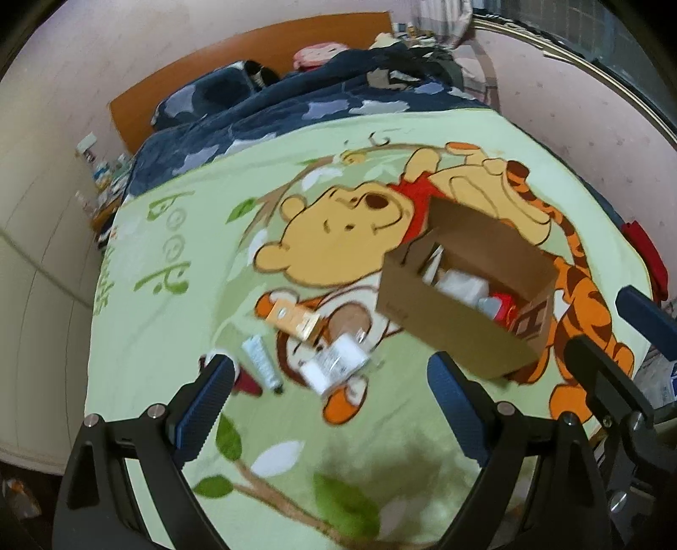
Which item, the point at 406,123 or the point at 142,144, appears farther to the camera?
the point at 142,144

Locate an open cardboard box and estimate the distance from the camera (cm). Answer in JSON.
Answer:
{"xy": [457, 326], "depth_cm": 29.3}

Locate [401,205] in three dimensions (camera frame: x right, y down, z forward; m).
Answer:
(0.155, -0.172, 0.546)

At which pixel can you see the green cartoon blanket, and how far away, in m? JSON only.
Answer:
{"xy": [178, 339], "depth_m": 0.462}

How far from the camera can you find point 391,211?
54.0 centimetres

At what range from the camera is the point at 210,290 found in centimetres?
51.4

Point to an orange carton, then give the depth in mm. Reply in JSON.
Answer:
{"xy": [292, 320], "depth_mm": 411}

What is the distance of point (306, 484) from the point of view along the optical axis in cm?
31.0

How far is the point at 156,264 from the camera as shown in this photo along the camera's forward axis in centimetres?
58.0

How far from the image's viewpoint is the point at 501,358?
27.1 cm

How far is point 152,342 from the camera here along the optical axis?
0.464 meters

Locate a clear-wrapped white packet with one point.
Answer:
(337, 364)

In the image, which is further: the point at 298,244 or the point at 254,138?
the point at 254,138

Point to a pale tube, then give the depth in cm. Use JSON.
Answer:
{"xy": [262, 364], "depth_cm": 41.1}

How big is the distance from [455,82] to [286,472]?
5.626 feet

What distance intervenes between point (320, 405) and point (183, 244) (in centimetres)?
52.1

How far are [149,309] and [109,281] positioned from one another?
255 millimetres

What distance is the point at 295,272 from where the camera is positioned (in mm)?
505

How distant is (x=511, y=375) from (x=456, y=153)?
623mm

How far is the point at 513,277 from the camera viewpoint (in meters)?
0.339

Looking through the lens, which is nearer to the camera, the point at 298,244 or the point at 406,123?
the point at 298,244

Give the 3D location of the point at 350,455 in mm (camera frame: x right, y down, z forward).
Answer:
(28, 259, 328)
